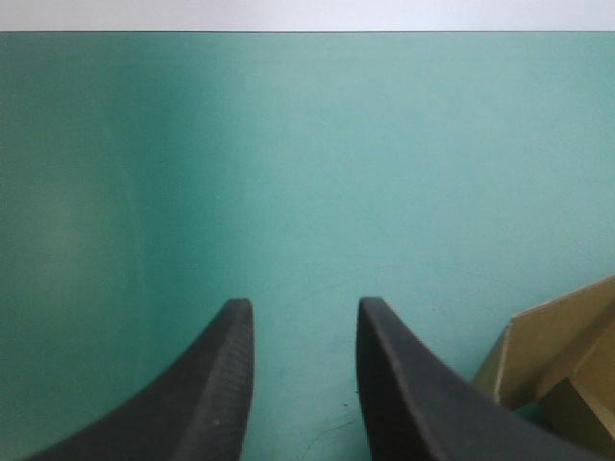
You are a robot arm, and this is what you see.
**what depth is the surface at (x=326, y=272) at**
16.7 in.

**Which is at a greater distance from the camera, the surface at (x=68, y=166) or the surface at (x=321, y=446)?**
The surface at (x=68, y=166).

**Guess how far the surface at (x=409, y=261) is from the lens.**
17.2 in.

